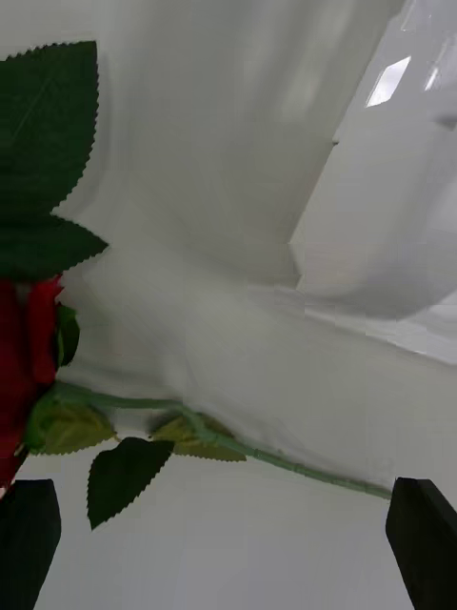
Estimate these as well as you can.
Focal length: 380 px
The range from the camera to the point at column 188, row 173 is 164 millimeters.
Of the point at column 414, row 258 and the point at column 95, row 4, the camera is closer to the point at column 95, row 4.
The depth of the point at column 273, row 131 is 162 millimeters.
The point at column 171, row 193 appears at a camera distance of 166 millimeters.
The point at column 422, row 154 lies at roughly 167 millimeters from the camera.
